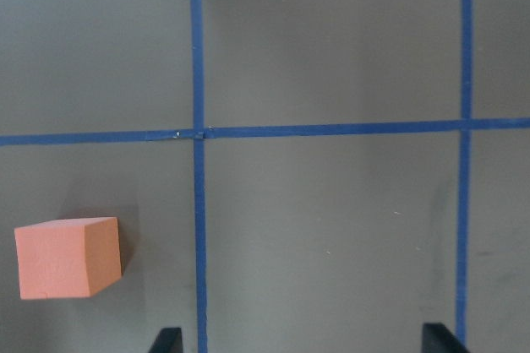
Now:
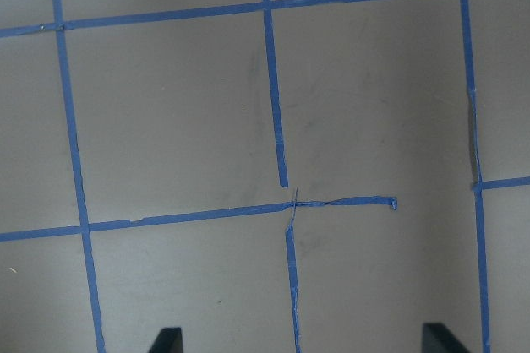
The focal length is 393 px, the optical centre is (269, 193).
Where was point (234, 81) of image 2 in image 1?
[411, 217]
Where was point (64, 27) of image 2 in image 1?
[205, 135]
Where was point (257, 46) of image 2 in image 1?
[446, 175]
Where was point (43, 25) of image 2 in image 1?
[179, 131]
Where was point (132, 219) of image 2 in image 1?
out of view
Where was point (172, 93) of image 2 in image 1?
[330, 225]
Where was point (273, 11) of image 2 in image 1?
[473, 132]
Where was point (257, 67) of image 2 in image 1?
[443, 202]
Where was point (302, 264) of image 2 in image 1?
out of view
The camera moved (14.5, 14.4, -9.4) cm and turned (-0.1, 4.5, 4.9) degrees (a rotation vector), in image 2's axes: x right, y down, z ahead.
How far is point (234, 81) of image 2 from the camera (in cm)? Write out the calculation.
In image 1: (411, 217)
Lens distortion: small
With the camera's turn undone = (411, 217) rotated by (0.1, -4.5, -4.9) degrees = (378, 205)
Shift in x = 378 − 234 = 144 px
Pixels from centre = 378 − 269 = 109 px
Depth = (focal length × move right − pixels from centre × move ahead) ÷ shift = (393 × 14.5 − 109 × (-9.4)) ÷ 144 = (5698.5 − (-1024.6)) ÷ 144 = 6723.1 ÷ 144 = 46.7 cm
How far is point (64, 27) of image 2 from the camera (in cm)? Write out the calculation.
In image 1: (205, 135)
Lens distortion: small
With the camera's turn undone = (205, 135) rotated by (0.1, -4.5, -4.9) degrees = (168, 140)
Shift in y = 140 − 27 = 113 px
Pixels from centre = 140 − 193 = -53 px
Depth = (focal length × move down − pixels from centre × move ahead) ÷ shift = (393 × 14.4 − (-53) × (-9.4)) ÷ 113 = (5659.2 − 498.2) ÷ 113 = 5161 ÷ 113 = 45.7 cm
